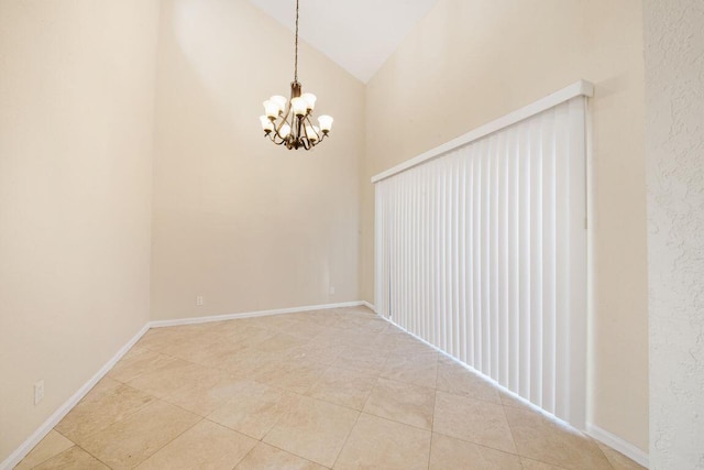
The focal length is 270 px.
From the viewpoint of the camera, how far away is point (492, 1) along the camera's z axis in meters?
2.40

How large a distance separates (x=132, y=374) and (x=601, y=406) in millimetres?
3547

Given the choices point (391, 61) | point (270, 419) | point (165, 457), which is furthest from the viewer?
point (391, 61)

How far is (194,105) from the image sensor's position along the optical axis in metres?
3.91

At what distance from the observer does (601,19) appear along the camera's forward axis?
1.64 metres

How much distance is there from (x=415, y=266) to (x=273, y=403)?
218cm

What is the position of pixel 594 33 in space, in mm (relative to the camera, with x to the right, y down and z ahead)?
(1487, -1234, 1672)

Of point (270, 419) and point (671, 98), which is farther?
point (270, 419)

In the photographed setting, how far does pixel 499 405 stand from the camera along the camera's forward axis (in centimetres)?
201

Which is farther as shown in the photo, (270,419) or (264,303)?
(264,303)

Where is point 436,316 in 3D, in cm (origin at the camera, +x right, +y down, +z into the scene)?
(94, 91, 306)

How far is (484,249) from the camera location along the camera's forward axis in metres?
2.43

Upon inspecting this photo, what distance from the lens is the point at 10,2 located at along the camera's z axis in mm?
1442

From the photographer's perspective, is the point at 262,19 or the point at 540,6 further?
the point at 262,19

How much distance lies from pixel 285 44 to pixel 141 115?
8.28 ft

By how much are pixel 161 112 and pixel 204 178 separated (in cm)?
99

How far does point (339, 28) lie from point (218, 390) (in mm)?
4778

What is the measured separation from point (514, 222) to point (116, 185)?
367 centimetres

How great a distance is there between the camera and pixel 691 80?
29.2 inches

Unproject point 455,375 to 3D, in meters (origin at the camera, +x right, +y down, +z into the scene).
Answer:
(0.93, 1.26, 2.45)

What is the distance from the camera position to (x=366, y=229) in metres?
4.85

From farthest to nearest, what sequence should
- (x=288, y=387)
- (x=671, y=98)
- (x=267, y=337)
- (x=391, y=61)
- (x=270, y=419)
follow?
1. (x=391, y=61)
2. (x=267, y=337)
3. (x=288, y=387)
4. (x=270, y=419)
5. (x=671, y=98)

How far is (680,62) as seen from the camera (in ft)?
2.49
